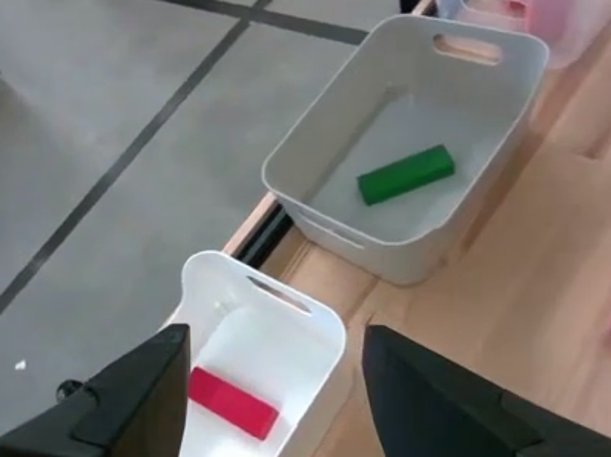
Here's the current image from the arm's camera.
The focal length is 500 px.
True or false: from the camera, it is false that the green block seen at [406, 174] is left of the crimson block seen at [235, 404]?
true
To slide the green block seen at [406, 174] away from the crimson block seen at [235, 404], which way should I push it, left or right, from the camera's view?
right
